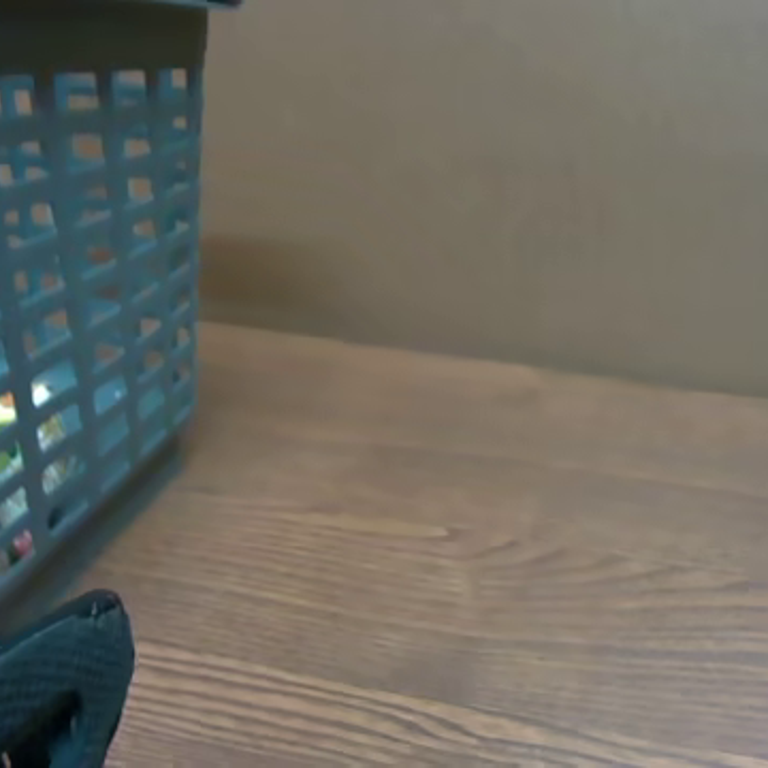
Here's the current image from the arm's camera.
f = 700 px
Operator: How far off are the gripper fingertips from the basket at [33, 278]?
Robot: 26.2 cm
